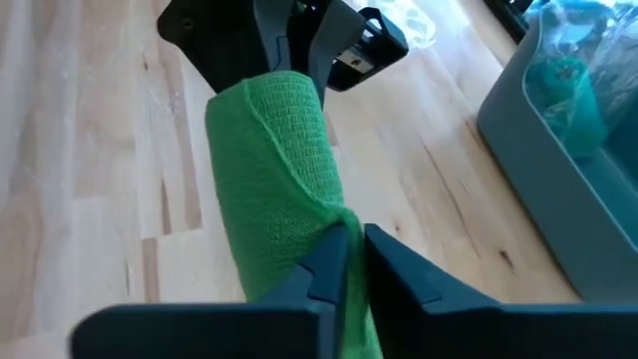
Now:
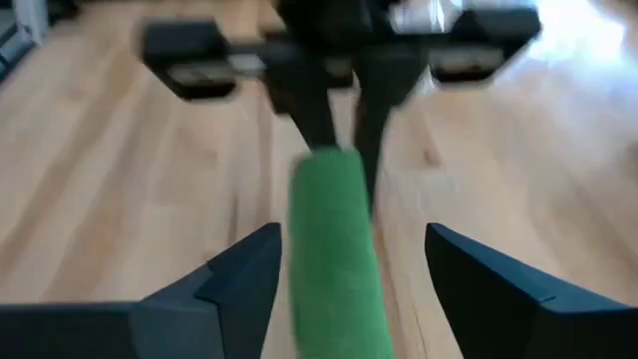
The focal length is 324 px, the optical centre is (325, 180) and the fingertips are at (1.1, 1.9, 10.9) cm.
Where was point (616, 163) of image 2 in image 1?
[457, 134]
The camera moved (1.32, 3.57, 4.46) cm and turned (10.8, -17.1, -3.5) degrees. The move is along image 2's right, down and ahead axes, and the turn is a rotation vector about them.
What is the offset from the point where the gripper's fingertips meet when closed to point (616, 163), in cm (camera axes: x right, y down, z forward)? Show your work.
Same point in image 1: (457, 134)
Lens distortion: small
Corrected for the turn = (457, 134) rotated by (-10.8, 17.1, 3.5) degrees = (590, 206)
Shift in y = 206 - 163 = 43 px
Pixels from centre = 206 - 180 = 26 px
Depth = (focal length * move down - pixels from centre * move ahead) / shift = (324 * 3.57 - 26 * 4.46) / 43 = (1156.68 - 115.96) / 43 = 1040.72 / 43 = 24.2 cm
Right of the camera: about 22.0 cm
Down from the camera: about -1.3 cm
Offset = (right, down, depth) - fingertips = (22.0, -1.3, 24.2) - (1.1, 1.9, 10.9) = (20.9, -3.2, 13.3) cm
Between the fingers? no
